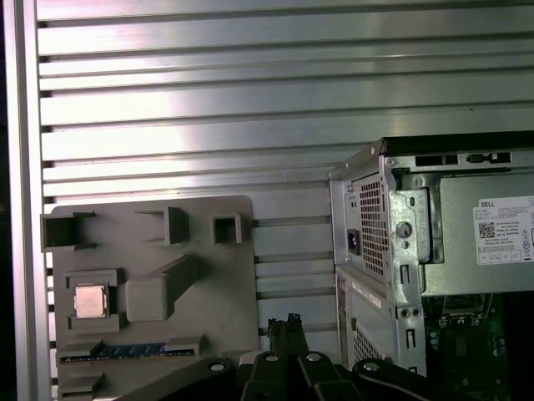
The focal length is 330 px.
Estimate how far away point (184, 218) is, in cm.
36.2
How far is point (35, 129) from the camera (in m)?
0.368
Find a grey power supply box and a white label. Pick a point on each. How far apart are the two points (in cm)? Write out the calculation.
Grey power supply box: pixel (468, 271), depth ≈ 21.1 cm
White label: pixel (502, 231), depth ≈ 21.2 cm
Offset in the image plane ≈ 3.5 cm
Depth offset = 21.2 - 21.1 = 0.1 cm
Distance = sqrt(offset in the image plane^2 + depth offset^2) = sqrt(3.5^2 + 0.1^2) = 3.5 cm
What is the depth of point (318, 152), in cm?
37.2
